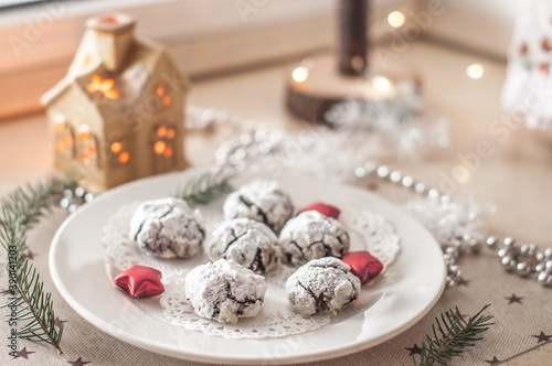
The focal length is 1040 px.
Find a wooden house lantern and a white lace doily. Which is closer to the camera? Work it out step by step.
Wooden house lantern: pixel (118, 107), depth ≈ 70.7 cm
White lace doily: pixel (276, 280), depth ≈ 61.7 cm
Depths: 61.7 < 70.7
Closer to the camera: white lace doily
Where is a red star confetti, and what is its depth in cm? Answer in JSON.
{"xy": [140, 281], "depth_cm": 58.4}
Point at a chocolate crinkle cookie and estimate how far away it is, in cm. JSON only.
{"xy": [224, 291], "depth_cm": 56.7}
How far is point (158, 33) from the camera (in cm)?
94.2
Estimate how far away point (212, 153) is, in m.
0.834
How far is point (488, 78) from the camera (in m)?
1.004
